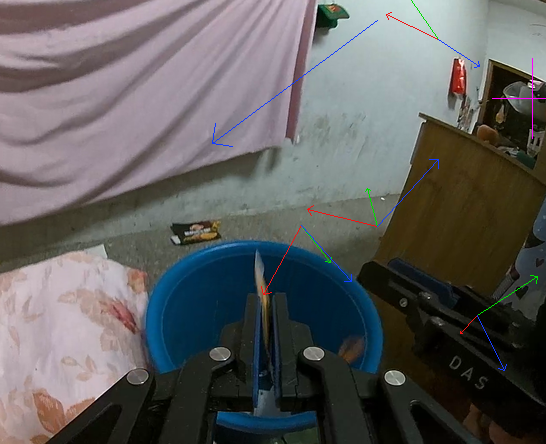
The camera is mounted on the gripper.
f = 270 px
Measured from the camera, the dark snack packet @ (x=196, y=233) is 113.4 cm away.
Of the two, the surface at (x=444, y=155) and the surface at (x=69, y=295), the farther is the surface at (x=444, y=155).
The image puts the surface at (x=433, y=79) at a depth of 167.8 cm.
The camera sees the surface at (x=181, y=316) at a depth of 31.0 cm.
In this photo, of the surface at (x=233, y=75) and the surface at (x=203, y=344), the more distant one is the surface at (x=233, y=75).
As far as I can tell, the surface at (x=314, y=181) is 151.8 cm from the camera.
